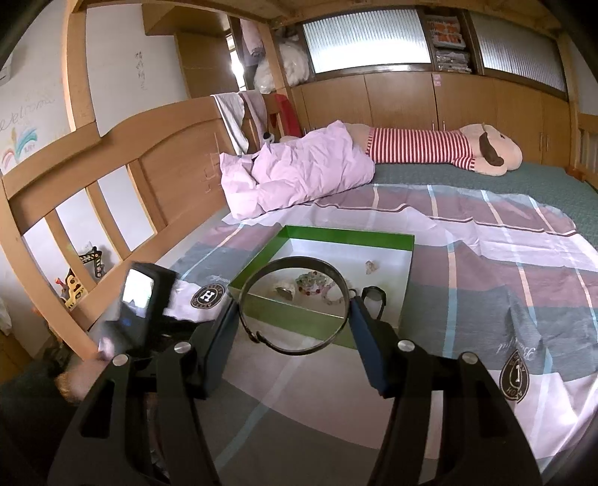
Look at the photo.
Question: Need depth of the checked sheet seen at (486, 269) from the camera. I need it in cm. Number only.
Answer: 31.6

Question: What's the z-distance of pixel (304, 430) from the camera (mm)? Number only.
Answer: 211

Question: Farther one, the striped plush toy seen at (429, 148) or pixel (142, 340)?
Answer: striped plush toy seen at (429, 148)

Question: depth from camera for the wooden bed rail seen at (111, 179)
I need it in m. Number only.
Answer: 1.299

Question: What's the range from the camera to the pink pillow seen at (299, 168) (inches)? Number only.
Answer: 29.4

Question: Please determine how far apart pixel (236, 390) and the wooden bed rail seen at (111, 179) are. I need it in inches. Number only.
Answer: 71.5

